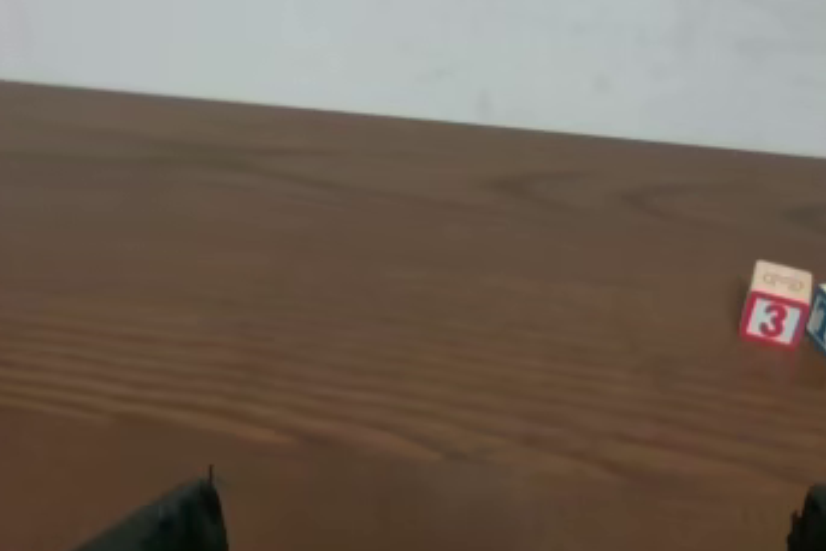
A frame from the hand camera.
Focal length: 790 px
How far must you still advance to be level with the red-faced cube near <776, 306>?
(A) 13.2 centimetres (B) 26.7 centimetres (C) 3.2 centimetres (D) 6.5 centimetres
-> B
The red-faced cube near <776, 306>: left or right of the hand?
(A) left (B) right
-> B
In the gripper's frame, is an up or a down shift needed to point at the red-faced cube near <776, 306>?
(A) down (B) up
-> A
